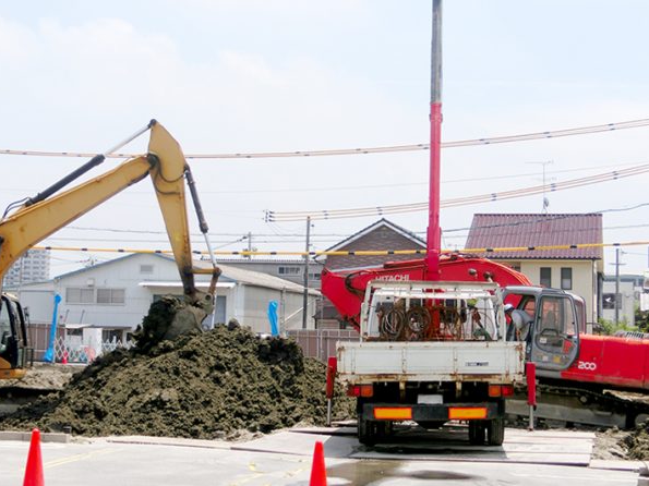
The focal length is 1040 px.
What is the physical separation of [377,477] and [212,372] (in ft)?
22.8

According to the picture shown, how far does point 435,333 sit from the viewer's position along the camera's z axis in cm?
1697

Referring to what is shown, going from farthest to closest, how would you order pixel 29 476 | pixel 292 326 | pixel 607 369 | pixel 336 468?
pixel 292 326 → pixel 607 369 → pixel 336 468 → pixel 29 476

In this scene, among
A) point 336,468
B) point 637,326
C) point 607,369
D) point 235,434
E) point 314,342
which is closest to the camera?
point 336,468

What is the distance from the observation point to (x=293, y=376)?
20152 millimetres

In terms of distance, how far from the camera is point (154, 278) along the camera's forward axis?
58965 millimetres

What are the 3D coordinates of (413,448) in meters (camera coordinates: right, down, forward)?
(1.35, 3.10, 15.71)

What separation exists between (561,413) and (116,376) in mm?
8606

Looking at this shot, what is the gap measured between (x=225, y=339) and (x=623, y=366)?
7.77 meters

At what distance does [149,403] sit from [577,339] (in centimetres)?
830

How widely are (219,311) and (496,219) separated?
1563cm

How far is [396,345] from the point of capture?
48.6 ft

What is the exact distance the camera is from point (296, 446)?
51.8 feet

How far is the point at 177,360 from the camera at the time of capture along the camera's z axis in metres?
18.9

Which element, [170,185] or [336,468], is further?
[170,185]

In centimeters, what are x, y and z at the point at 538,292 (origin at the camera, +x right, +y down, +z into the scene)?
(416, 97, 2020)

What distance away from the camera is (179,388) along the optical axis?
18150mm

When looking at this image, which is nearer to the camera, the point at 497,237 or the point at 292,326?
the point at 497,237

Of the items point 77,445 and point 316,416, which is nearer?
point 77,445

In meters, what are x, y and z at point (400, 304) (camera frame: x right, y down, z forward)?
(1.24, 1.00, 16.86)

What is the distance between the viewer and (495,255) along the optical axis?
2024 inches

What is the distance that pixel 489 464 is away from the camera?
13968mm

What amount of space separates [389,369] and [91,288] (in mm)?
47327
